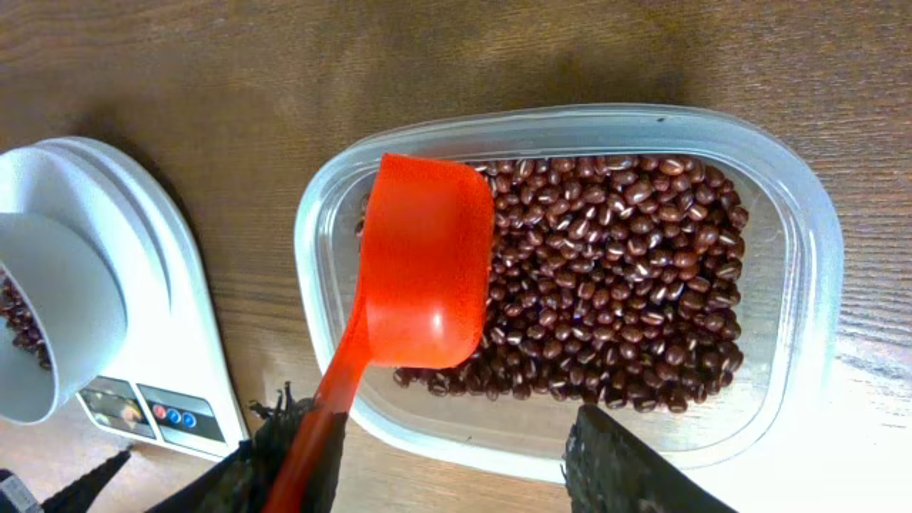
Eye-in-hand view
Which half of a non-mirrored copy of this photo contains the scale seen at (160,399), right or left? left
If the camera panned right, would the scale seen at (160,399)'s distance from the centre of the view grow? yes
